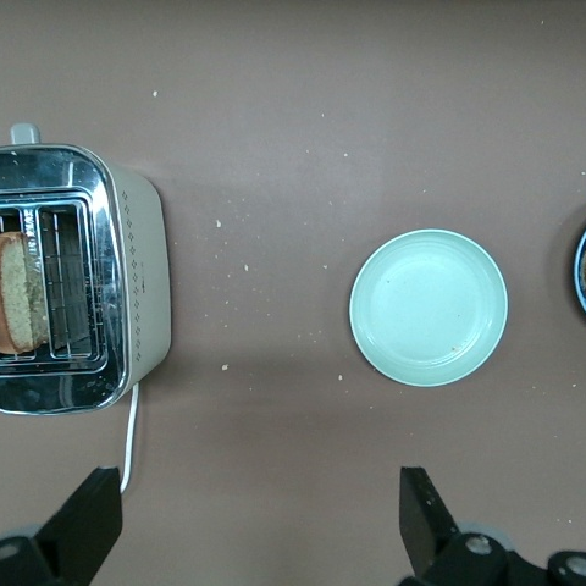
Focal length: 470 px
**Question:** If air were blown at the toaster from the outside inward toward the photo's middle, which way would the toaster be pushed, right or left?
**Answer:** Right

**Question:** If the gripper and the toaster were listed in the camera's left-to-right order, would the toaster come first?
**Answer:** Yes

